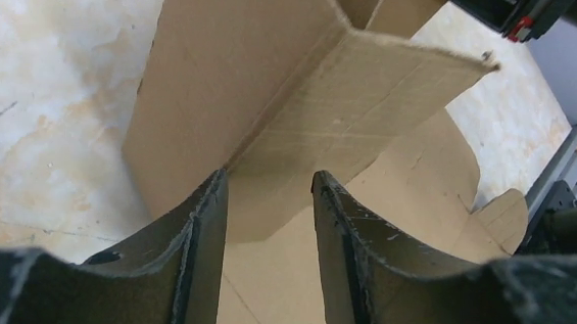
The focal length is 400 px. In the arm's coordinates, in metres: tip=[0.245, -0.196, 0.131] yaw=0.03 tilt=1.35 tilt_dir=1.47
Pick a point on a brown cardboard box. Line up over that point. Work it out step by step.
Brown cardboard box: at (273, 83)
Spot straight below the gripper: (248, 195)
Error right in the image: about -0.021 m, after correcting for the viewing angle (in raw pixels, the point is right of the landing spot)
Error up in the image: about 0.017 m
Image right, in the arm's axes = (cos(yaw), sin(yaw)) = (cos(0.03), sin(0.03)) = (1.000, 0.030)
Image up, in the arm's axes = (-sin(yaw), cos(yaw)) = (-0.030, 1.000)
Move = error right * image right + error up * image up = -0.021 * (1.000, 0.030) + 0.017 * (-0.030, 1.000) = (-0.022, 0.016) m
Goal = tip + move = (0.245, -0.196) + (-0.022, 0.016) = (0.223, -0.180) m
Length of the move = sqrt((-0.022)^2 + 0.016^2) = 0.027 m
Lined up already (within 0.02 m)? 0.027 >= 0.02, so no
